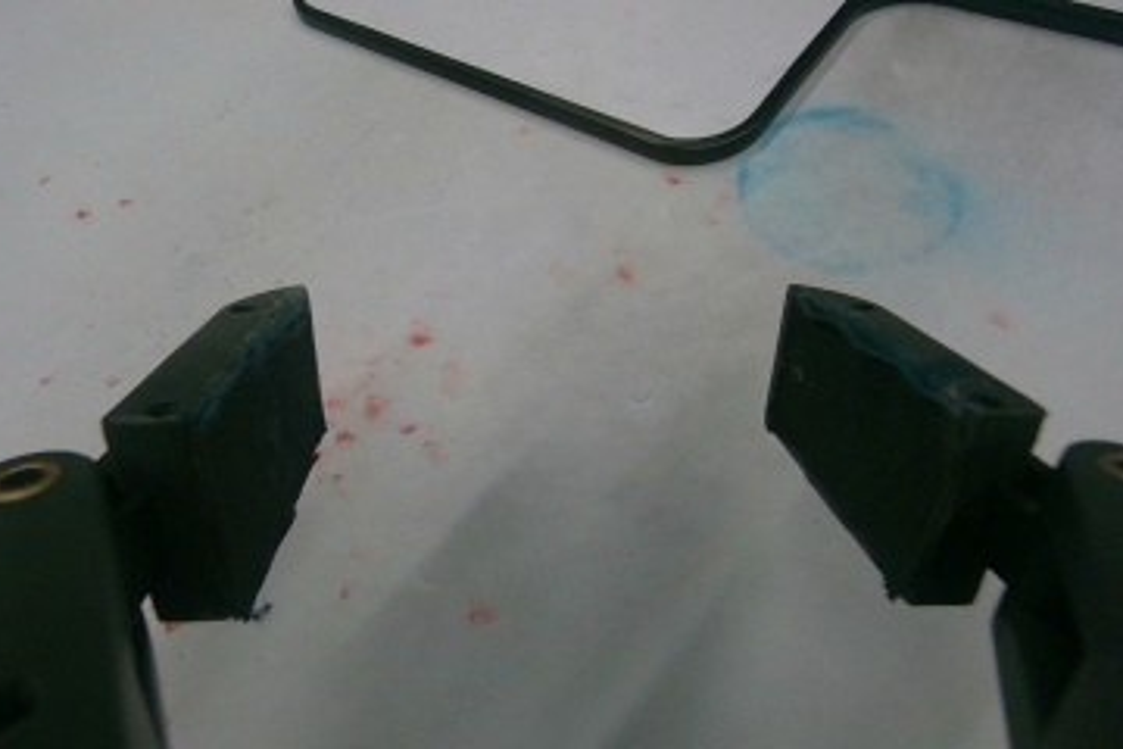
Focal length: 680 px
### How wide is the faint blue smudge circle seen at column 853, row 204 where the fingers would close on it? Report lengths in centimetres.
4.4 cm

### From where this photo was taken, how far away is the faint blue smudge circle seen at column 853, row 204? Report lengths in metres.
It's roughly 0.145 m from the lens.

